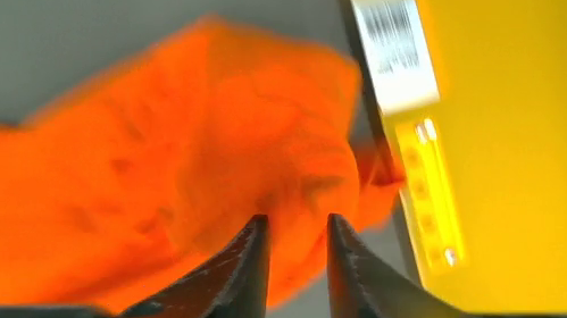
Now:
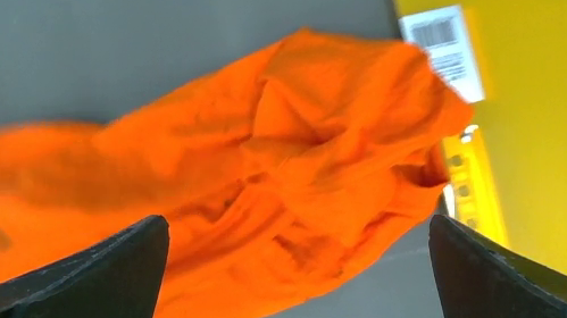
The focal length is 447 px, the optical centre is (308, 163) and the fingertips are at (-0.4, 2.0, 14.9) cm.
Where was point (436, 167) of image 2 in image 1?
[391, 167]
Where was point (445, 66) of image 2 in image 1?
[397, 58]
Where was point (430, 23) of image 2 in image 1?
[380, 3]
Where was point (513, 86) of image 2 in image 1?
[465, 83]
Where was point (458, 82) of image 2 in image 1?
[411, 75]
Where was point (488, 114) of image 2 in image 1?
[441, 110]
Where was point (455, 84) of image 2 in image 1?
[408, 77]
